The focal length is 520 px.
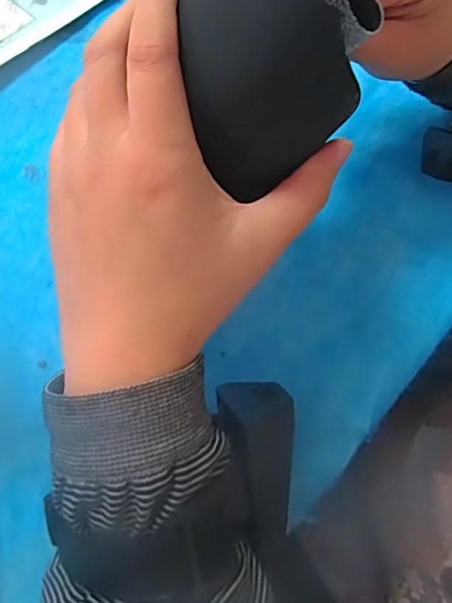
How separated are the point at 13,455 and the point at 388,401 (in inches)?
8.14

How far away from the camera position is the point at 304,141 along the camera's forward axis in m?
0.202

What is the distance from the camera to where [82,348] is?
20.6 cm

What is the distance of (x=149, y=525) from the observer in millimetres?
203

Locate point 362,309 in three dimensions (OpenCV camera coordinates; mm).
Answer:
(78, 1, 328)

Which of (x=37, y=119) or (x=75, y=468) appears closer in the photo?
(x=75, y=468)

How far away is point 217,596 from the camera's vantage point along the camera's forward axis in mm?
220

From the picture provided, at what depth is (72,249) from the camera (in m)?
0.205

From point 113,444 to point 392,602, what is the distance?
329 millimetres

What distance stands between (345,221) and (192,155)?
0.184 meters

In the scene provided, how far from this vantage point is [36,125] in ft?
1.084

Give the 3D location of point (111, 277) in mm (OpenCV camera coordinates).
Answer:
(-43, -10, 195)

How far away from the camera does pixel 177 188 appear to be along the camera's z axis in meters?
0.180

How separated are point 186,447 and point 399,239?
0.689 ft

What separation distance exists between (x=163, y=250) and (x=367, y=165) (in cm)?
21.3

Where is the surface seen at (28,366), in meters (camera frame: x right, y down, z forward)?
(-0.113, 0.035, 0.298)

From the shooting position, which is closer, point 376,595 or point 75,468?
point 75,468

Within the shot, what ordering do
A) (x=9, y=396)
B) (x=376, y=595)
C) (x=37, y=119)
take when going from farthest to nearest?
(x=376, y=595)
(x=37, y=119)
(x=9, y=396)

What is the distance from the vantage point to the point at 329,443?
0.310 m

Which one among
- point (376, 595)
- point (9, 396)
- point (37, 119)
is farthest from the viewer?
point (376, 595)

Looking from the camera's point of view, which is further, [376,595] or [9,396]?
[376,595]

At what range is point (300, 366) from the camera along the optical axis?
0.316m

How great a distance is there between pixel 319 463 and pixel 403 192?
6.89 inches
